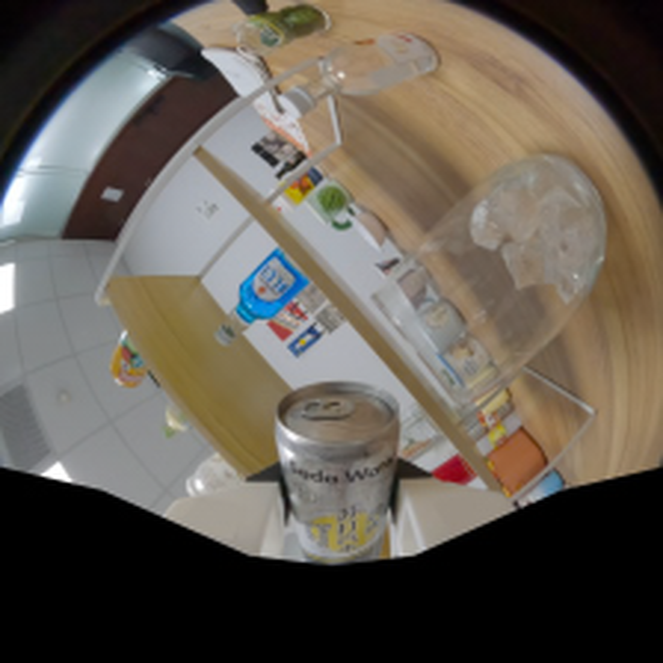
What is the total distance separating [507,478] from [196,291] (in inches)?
33.29

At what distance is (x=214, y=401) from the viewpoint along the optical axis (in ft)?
0.783

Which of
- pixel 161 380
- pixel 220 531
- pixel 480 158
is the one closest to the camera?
pixel 220 531

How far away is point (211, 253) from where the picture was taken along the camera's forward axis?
81.11 inches

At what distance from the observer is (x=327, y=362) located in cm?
210.1

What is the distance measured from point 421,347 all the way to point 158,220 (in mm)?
2975

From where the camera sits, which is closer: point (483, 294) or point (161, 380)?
point (483, 294)

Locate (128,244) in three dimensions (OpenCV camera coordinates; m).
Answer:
(-2.372, -1.045, 2.166)

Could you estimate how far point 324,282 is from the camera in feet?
0.547

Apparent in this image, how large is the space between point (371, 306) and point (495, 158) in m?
1.877

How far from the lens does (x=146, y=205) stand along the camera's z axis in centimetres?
16.6

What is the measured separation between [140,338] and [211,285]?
2152mm

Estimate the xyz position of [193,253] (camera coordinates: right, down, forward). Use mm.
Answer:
(-1282, -749, 2082)

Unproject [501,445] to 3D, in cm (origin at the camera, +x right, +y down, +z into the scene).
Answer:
(52.3, 34.5, 61.1)

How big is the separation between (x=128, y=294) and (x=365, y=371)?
195.7 centimetres

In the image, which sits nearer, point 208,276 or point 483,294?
point 483,294

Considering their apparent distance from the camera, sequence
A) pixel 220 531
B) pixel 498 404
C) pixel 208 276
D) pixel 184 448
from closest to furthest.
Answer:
pixel 220 531, pixel 498 404, pixel 184 448, pixel 208 276

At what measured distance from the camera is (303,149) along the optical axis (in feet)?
1.675

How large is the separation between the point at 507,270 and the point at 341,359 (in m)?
2.029

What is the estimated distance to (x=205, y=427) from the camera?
0.671 ft

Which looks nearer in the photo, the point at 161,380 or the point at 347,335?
the point at 161,380

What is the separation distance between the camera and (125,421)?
1260 millimetres

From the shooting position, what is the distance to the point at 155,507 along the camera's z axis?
1.000 m
